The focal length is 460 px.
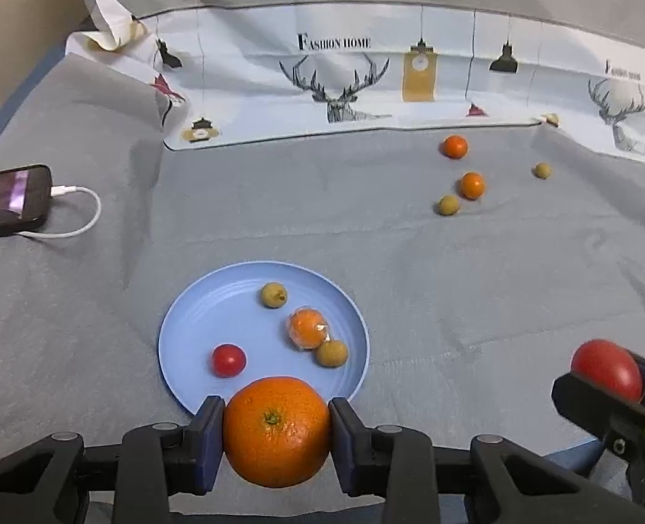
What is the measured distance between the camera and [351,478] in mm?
97

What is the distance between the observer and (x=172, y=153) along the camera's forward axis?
655 millimetres

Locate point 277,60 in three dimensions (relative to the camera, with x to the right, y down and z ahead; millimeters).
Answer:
(-69, -342, 723)

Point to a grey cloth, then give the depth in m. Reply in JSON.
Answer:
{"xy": [416, 253], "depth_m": 0.561}

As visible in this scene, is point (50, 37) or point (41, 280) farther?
point (50, 37)

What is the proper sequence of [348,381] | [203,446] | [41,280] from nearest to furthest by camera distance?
[203,446] < [41,280] < [348,381]

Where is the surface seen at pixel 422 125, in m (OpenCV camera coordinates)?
(0.169, -0.228, 0.734)

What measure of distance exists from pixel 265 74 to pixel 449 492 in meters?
0.76

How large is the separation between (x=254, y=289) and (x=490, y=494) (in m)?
0.42

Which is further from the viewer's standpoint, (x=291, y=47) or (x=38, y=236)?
(x=291, y=47)

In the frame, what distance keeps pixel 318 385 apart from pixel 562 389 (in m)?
0.29

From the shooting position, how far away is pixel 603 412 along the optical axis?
135 mm

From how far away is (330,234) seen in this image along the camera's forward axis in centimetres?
57.0

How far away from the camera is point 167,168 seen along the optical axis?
0.63m

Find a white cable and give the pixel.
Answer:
(99, 209)

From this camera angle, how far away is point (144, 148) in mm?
525

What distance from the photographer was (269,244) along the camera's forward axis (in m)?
0.55

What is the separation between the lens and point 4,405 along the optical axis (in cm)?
24.4

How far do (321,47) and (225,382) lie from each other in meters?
0.57
